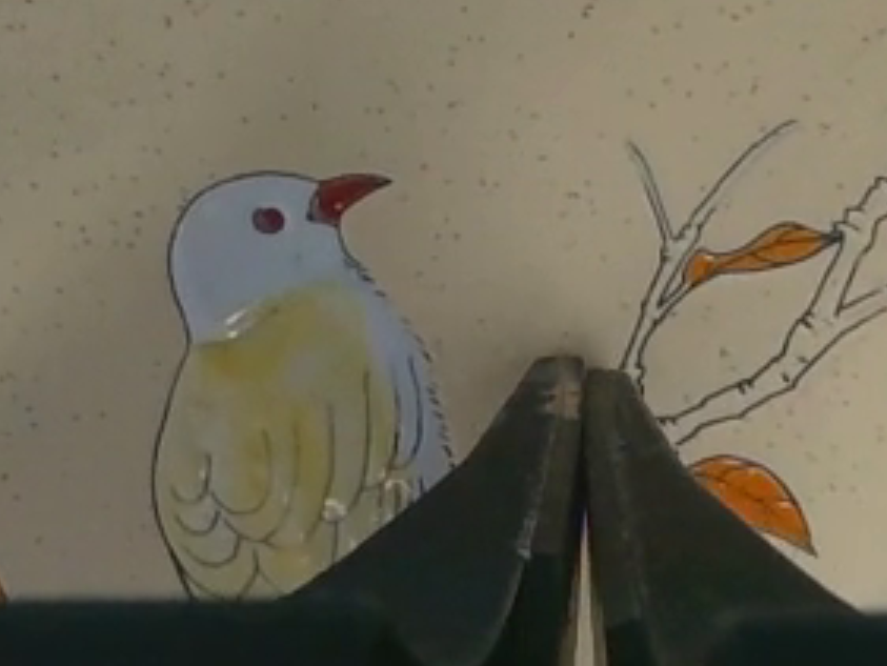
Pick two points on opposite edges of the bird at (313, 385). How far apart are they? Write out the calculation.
Actual span ~ 3.0 cm
Opposite edges: (175, 385), (430, 385)
Span in the image = 430 - 175 = 255 px
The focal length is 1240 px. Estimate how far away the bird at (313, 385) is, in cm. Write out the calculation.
Depth = focal length * actual span / span in the image = 1240 * 3.0 / 255 = 14.6 cm
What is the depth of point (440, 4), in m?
0.13
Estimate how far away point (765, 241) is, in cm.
14.7
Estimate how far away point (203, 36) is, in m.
0.13
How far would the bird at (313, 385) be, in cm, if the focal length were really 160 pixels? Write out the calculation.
Depth = focal length * actual span / span in the image = 160 * 3.0 / 255 = 1.9 cm
